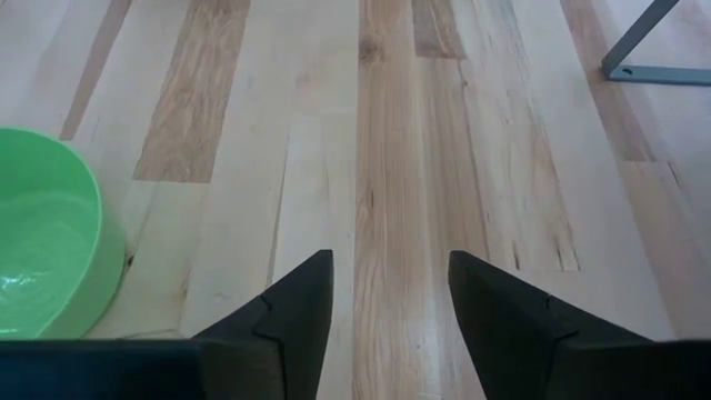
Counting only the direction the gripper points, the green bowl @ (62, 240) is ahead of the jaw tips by 0.077m.
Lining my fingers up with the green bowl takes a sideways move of 0.169m to the left.
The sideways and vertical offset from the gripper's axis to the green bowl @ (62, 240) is 0.169m to the left and 0.031m down.
